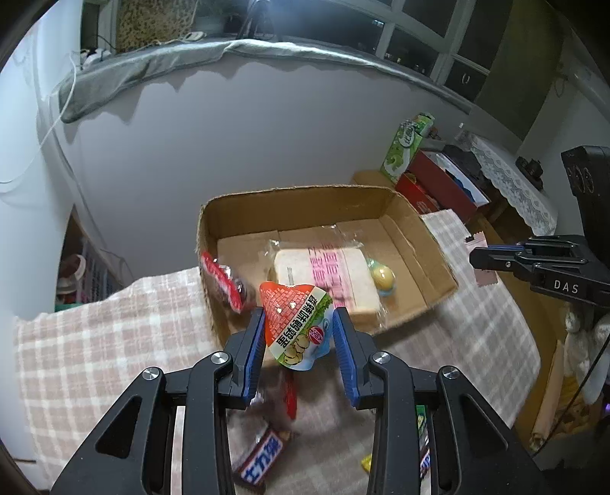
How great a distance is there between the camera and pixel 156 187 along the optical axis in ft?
1.773

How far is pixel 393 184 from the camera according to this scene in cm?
87.1

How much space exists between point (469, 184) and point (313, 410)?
0.934 meters

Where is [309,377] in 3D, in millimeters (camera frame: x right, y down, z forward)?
(9, 120, 203)

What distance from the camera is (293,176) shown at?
0.746 meters

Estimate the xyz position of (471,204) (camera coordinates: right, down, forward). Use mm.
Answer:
(550, -157, 599)

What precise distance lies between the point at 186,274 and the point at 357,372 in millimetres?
226

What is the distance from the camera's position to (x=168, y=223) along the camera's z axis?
0.656m

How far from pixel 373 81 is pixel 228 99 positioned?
429 millimetres

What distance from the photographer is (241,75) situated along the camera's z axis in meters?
0.412

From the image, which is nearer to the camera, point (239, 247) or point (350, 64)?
point (239, 247)

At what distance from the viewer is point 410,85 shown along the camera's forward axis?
0.586 meters

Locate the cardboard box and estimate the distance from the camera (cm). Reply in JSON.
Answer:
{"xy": [403, 213], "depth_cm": 29.7}

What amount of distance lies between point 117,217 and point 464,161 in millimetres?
1382

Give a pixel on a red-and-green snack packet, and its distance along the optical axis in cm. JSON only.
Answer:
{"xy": [297, 324], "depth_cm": 11.1}

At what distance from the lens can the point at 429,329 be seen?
0.835 feet

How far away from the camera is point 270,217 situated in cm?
27.2

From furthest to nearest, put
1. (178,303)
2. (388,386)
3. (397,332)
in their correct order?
(397,332) → (178,303) → (388,386)

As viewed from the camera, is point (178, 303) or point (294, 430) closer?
point (294, 430)
